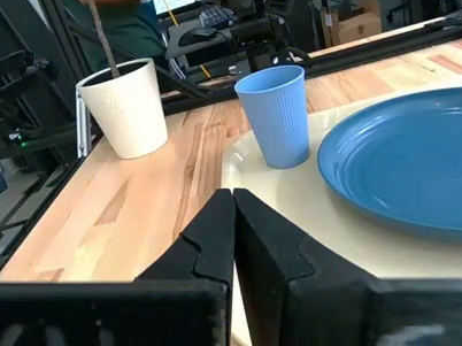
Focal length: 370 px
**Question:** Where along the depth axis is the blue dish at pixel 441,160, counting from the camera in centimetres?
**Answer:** The camera's distance to the blue dish at pixel 441,160 comes out to 37.6 cm.

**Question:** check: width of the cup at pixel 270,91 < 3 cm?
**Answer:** No

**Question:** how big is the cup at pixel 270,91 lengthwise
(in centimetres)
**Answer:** Along its longest axis, the cup at pixel 270,91 measures 12.4 cm.

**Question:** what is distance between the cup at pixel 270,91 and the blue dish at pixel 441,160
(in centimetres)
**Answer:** Measured point to point, the cup at pixel 270,91 and the blue dish at pixel 441,160 are 18.7 cm apart.

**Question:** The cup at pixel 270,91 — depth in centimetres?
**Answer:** The z-distance from the camera to the cup at pixel 270,91 is 40.4 cm.

